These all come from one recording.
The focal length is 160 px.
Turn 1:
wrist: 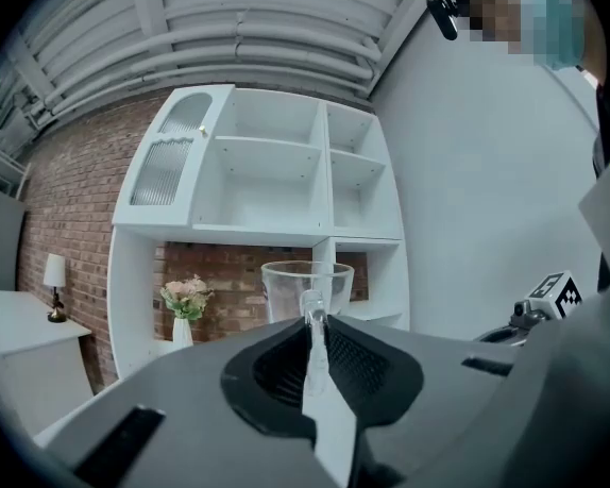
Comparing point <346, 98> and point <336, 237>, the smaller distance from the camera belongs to point <336, 237>.
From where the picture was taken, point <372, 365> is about 6.3 cm away.
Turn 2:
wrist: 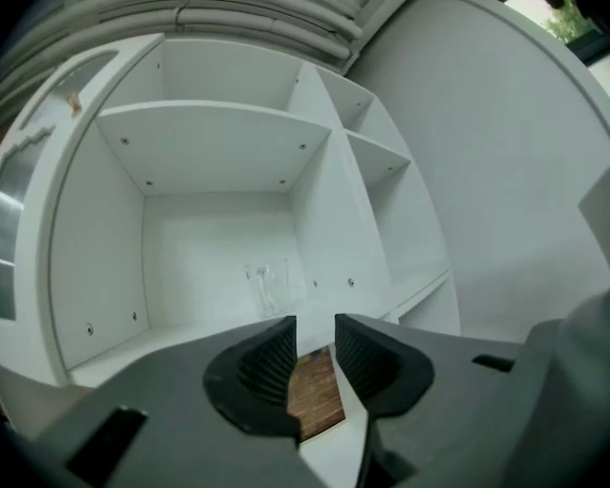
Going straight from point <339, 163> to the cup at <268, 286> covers 30.7 cm.
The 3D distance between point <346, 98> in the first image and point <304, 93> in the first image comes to 39.7 cm.
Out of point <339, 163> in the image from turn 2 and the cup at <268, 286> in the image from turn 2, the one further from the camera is the cup at <268, 286> in the image from turn 2.
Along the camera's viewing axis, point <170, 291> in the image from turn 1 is 44.4 cm out.
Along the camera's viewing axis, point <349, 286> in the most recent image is 26.7 cm out.
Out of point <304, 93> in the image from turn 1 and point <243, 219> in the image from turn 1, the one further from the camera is point <304, 93> in the image from turn 1.
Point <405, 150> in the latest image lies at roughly 39.1 cm from the camera.
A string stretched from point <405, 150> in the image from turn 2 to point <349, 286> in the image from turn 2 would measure 44.2 cm.
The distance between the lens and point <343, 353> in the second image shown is 9.0 cm.
